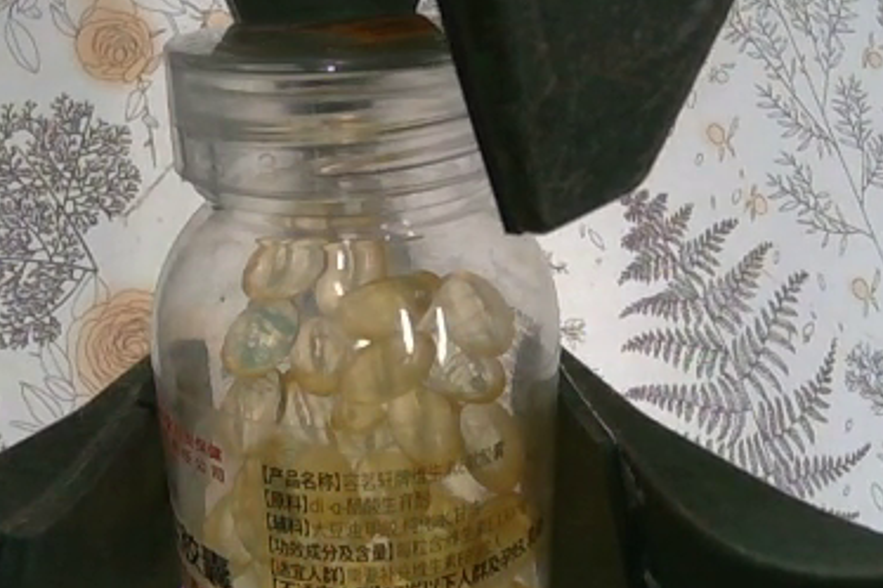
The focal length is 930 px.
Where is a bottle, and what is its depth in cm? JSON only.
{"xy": [357, 348], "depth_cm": 9.6}
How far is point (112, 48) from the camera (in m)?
0.321
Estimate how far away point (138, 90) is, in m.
0.320
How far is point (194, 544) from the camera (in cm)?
10.9
